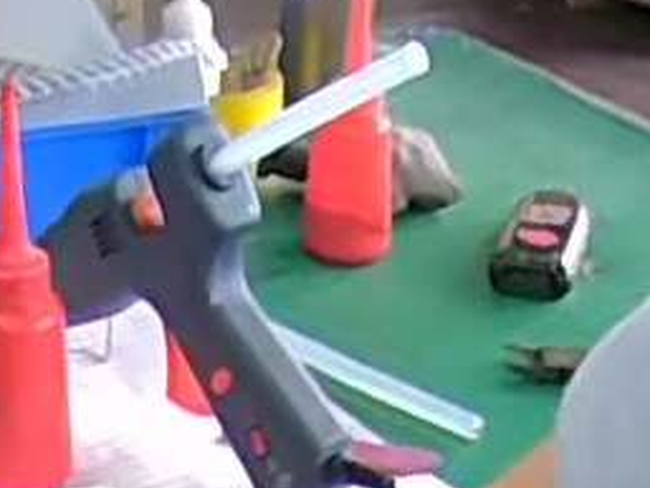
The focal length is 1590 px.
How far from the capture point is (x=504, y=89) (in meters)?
1.18

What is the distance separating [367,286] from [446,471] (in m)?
0.21

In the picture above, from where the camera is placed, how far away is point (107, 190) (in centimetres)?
68.1

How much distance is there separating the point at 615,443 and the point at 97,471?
413mm

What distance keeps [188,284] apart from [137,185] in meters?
0.05

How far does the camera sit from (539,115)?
1132mm

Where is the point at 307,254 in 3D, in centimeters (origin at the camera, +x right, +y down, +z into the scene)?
(-1.0, 0.6, 90.9)

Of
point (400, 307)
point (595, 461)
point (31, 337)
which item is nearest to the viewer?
point (595, 461)

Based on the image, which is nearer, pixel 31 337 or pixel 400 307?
pixel 31 337

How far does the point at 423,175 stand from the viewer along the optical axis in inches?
38.02

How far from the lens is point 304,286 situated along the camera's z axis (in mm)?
874

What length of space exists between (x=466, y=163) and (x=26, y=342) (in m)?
0.46

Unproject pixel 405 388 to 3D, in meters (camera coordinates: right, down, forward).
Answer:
(0.039, 0.069, 0.756)

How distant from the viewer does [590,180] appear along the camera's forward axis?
108.3 cm

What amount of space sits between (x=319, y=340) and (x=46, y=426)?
0.19 meters

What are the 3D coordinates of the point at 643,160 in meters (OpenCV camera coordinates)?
(0.222, -0.058, 1.107)

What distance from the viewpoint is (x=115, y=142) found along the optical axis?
843mm

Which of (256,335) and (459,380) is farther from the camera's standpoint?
(459,380)

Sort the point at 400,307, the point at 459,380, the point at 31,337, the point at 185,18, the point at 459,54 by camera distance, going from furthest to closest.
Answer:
the point at 459,54 → the point at 185,18 → the point at 400,307 → the point at 459,380 → the point at 31,337

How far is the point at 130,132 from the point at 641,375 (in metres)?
0.58

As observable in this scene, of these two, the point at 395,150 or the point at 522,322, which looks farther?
the point at 395,150

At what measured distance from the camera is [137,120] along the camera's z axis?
0.84 m

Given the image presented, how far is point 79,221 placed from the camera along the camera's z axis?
68.6cm
